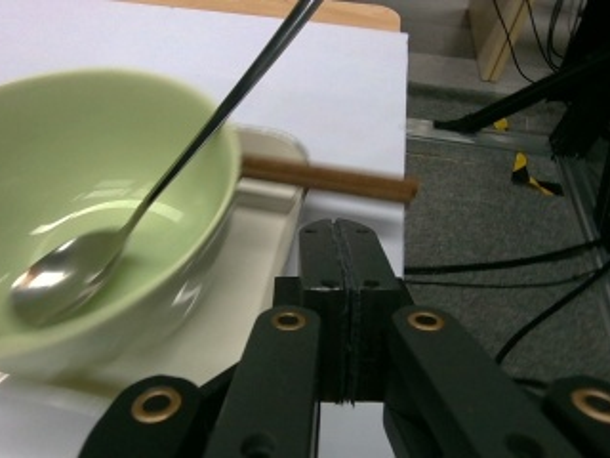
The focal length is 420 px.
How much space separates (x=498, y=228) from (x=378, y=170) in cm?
88.6

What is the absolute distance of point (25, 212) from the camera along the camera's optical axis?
17.4cm

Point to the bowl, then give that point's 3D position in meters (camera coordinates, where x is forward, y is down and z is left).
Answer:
(58, 205), at (0.182, -0.011, 0.110)

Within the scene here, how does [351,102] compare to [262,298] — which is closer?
[262,298]

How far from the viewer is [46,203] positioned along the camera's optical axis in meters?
0.179

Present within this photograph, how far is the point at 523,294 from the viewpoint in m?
0.900

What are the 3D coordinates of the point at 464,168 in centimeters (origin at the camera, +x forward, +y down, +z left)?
(113.0, -16.3, -43.2)

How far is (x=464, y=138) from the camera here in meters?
1.210

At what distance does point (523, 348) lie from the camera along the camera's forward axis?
0.828m

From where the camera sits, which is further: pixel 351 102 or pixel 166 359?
pixel 351 102

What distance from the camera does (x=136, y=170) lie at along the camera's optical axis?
0.605ft

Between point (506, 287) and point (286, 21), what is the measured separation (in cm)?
91.2

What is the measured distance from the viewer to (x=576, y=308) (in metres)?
0.883

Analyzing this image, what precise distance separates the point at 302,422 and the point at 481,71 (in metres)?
1.606

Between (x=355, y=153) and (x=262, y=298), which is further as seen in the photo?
(x=355, y=153)

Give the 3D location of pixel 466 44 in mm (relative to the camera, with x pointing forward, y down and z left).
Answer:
(1550, -689, -602)

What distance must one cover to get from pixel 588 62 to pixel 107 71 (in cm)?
117.2

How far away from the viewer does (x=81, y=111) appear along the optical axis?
171 millimetres
